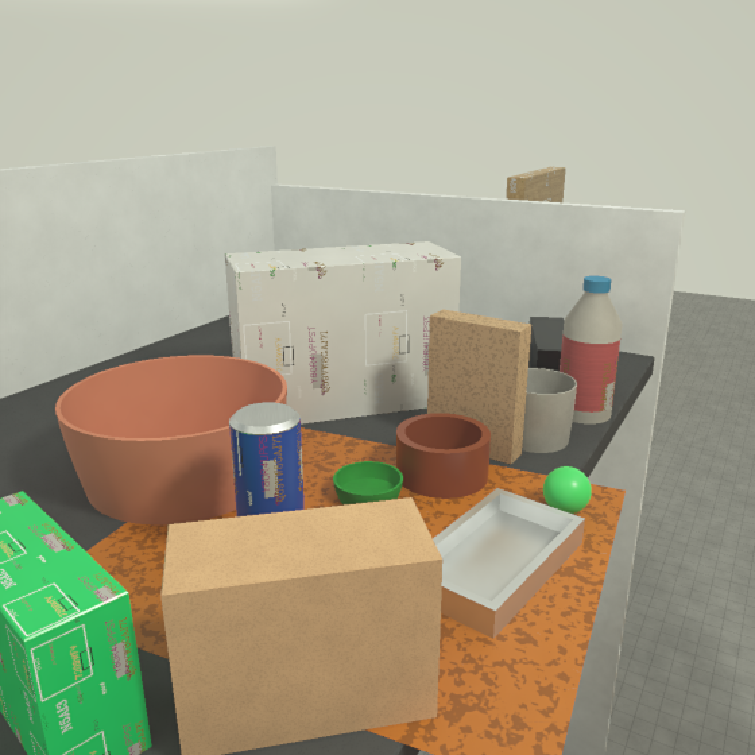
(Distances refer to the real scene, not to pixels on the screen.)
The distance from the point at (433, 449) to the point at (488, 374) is 11 cm.
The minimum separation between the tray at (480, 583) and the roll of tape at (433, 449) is 4 cm.
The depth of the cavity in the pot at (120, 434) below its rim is 9 cm.
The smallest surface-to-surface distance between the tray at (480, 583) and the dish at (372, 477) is 8 cm.
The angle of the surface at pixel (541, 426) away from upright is 2°.
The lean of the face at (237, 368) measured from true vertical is 6°.
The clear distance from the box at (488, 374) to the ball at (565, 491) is 8 cm.
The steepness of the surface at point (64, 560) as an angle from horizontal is 0°.
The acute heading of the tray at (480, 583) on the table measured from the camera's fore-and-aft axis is 38°.
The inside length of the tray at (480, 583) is 14 cm.
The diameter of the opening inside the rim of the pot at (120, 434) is 21 cm.
